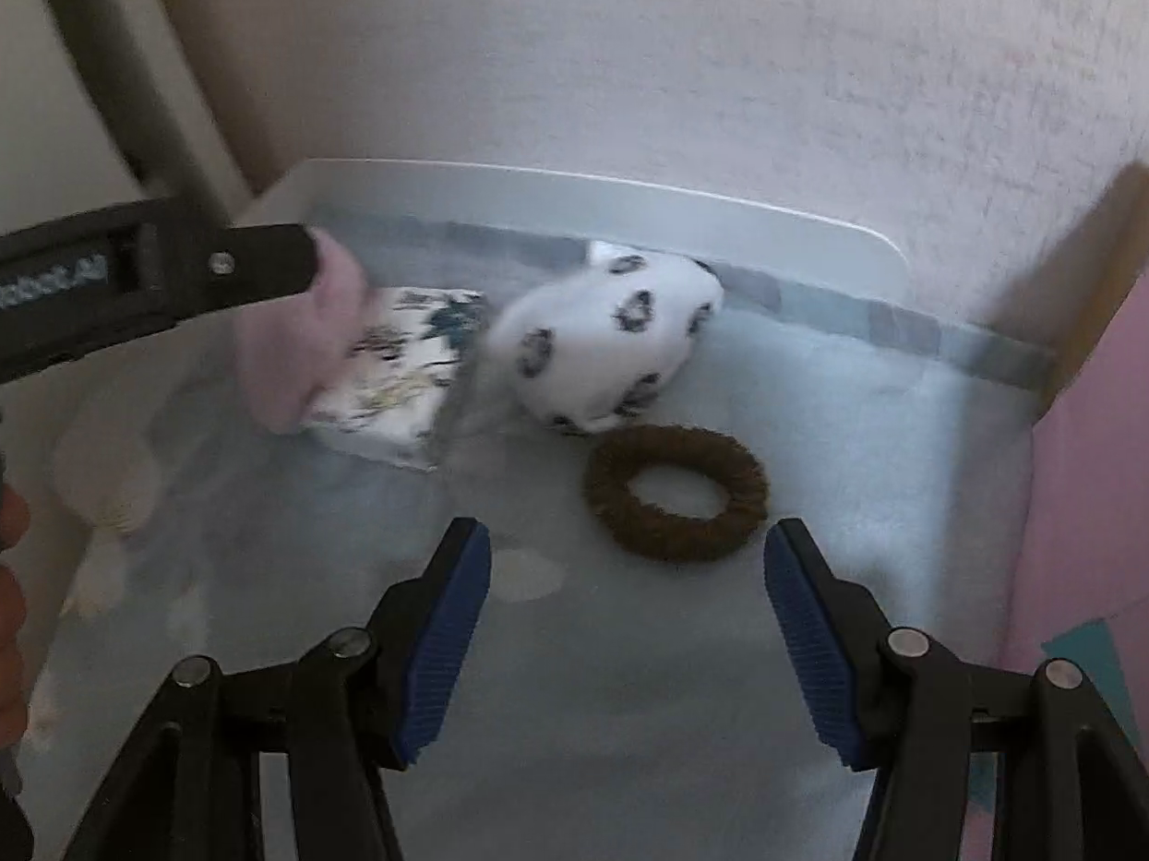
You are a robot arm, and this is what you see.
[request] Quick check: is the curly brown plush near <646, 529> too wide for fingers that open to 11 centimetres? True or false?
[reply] False
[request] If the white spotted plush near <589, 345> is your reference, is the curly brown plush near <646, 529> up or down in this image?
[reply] down
